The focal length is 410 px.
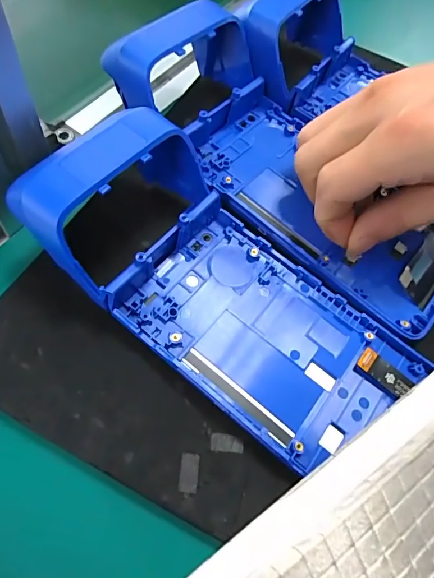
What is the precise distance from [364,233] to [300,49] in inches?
7.32

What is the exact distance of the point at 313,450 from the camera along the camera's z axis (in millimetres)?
170

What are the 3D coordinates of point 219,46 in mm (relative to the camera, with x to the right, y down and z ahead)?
(2, -153, 252)

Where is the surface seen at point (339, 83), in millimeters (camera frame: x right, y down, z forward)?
(86, -145, 283)

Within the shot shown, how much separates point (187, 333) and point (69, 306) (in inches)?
2.28

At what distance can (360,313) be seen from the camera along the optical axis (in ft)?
0.662

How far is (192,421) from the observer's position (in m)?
0.177

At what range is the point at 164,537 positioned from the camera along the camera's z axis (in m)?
0.168

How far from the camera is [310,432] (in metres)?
0.175

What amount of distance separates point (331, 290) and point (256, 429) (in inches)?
3.11

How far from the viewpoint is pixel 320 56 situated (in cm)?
30.4

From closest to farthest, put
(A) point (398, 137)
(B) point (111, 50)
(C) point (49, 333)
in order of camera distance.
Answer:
(A) point (398, 137), (C) point (49, 333), (B) point (111, 50)

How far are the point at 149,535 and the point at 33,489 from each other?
5.5 cm

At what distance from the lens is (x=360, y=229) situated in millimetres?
203

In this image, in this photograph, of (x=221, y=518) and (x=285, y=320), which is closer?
(x=221, y=518)

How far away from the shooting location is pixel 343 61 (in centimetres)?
29.2

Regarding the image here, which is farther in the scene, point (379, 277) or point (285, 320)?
point (379, 277)

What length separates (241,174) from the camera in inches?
9.26

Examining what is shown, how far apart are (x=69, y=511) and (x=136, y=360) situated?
0.227ft

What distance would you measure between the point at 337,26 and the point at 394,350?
23.2 centimetres

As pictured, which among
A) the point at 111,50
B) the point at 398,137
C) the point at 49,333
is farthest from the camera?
the point at 111,50

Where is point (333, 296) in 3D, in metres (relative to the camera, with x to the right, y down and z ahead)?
(0.058, 0.004, 0.204)

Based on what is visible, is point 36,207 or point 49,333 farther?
point 49,333
